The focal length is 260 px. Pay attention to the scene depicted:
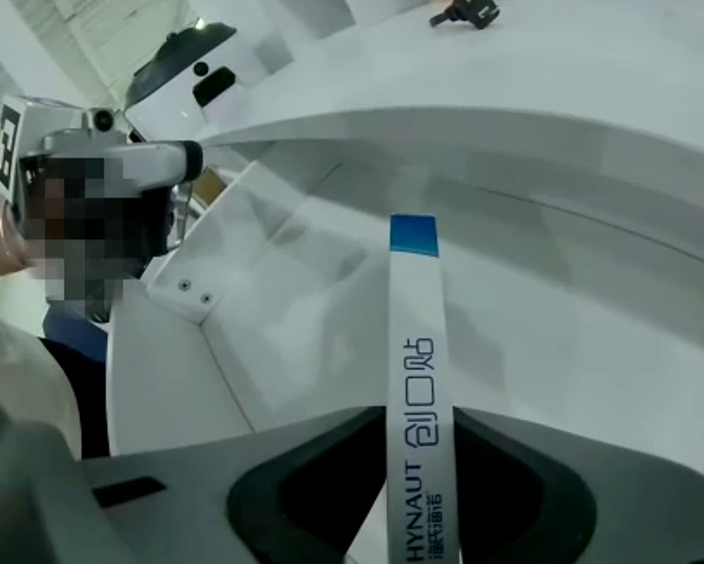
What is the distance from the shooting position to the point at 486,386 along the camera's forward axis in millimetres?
131

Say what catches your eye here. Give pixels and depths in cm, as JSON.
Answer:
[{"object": "slim white box", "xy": [417, 375], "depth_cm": 9.5}, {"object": "open white drawer", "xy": [267, 316], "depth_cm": 26.1}]

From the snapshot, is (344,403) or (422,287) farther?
(344,403)

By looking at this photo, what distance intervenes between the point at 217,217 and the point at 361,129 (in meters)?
0.24

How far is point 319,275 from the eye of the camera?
0.823 feet

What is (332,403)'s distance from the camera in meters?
0.18

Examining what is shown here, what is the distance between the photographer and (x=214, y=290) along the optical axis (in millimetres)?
318

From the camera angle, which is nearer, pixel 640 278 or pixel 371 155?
pixel 640 278

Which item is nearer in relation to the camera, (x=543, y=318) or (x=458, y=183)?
(x=543, y=318)

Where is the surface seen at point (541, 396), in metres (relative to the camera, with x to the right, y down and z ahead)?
(0.100, 0.064, 0.111)

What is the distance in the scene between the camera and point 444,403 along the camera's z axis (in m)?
0.09

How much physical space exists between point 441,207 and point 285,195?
7.84 inches

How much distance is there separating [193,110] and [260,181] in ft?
2.61

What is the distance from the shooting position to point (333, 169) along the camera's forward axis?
344mm

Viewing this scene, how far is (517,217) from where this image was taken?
17.0 centimetres

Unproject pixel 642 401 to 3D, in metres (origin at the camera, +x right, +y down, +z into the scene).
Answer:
(0.147, 0.065, 0.077)

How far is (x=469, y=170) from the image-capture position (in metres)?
0.20

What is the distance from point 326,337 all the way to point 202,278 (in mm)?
190
